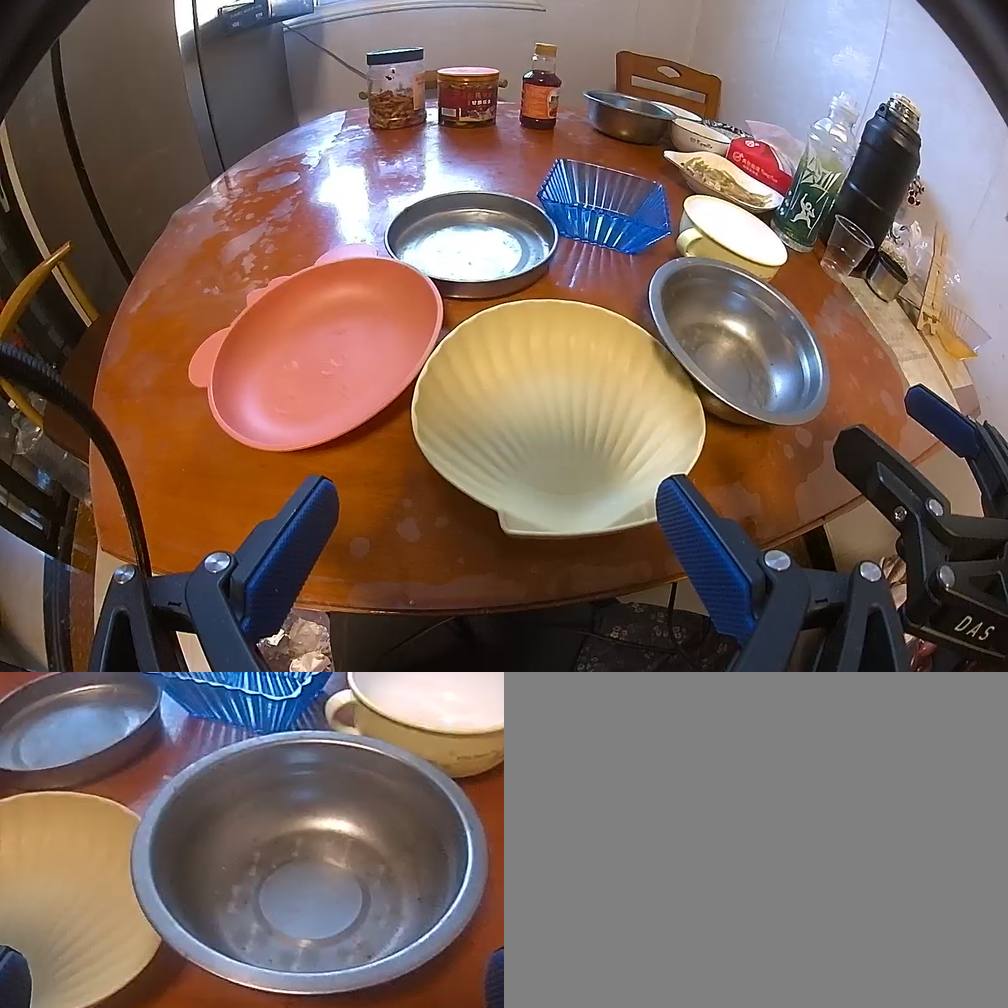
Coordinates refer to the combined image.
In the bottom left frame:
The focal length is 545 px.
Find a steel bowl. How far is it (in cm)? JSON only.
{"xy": [306, 858], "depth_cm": 26.9}
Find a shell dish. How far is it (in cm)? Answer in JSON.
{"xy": [16, 894], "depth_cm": 25.8}
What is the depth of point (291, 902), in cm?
24.9
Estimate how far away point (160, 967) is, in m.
0.227
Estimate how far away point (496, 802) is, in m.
0.291
